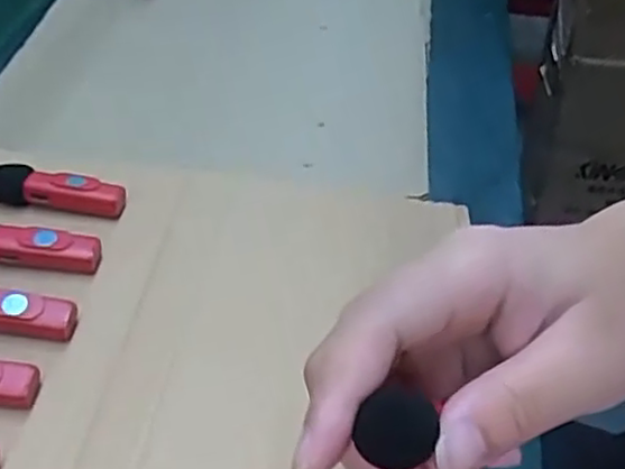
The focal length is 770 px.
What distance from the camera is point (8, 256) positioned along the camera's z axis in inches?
13.38

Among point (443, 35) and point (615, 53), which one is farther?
point (615, 53)

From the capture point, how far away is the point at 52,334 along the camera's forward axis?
1.027ft

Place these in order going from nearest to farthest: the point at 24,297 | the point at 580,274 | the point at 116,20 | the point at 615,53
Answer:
the point at 580,274 → the point at 24,297 → the point at 116,20 → the point at 615,53

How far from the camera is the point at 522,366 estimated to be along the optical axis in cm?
20.3

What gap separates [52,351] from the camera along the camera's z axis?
31.5 centimetres

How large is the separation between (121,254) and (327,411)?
0.203 metres

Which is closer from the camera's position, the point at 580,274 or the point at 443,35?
the point at 580,274

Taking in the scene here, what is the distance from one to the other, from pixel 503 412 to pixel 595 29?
0.912 m

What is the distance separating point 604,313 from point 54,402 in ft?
0.677

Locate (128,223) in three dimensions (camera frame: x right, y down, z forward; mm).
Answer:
(-89, -5, 375)

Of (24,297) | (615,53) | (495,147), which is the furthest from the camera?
(615,53)

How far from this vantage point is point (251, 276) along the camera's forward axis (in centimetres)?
37.1

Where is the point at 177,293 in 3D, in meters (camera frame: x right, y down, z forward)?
(-0.061, 0.027, 0.350)

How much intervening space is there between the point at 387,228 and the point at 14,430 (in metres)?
0.198

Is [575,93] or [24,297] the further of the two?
[575,93]

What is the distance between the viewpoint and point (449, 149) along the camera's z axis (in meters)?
0.541

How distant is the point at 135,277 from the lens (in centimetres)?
35.4

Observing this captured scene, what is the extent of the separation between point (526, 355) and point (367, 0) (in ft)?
1.750

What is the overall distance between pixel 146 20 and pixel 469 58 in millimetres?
267

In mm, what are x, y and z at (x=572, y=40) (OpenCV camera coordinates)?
(350, -260, 1022)

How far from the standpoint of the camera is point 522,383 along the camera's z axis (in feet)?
0.649

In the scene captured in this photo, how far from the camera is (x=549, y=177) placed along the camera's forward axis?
47.48 inches
